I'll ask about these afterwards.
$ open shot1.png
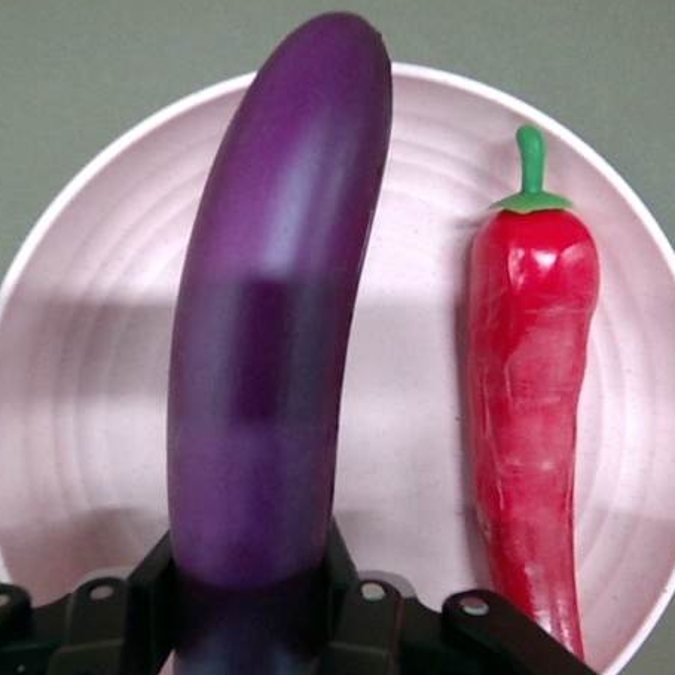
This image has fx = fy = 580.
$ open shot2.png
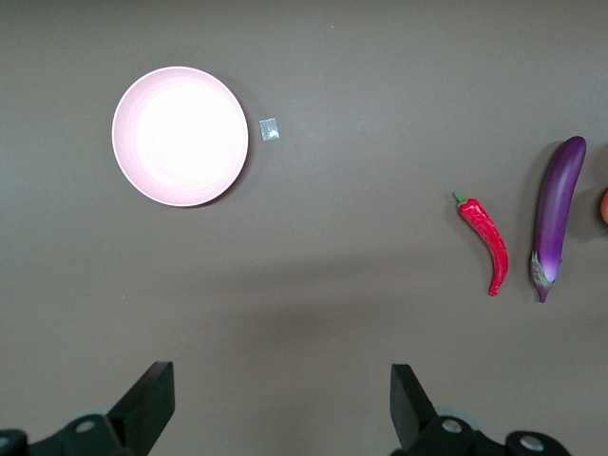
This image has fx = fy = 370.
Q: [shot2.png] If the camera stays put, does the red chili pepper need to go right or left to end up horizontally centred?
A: left
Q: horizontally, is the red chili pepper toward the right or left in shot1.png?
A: right
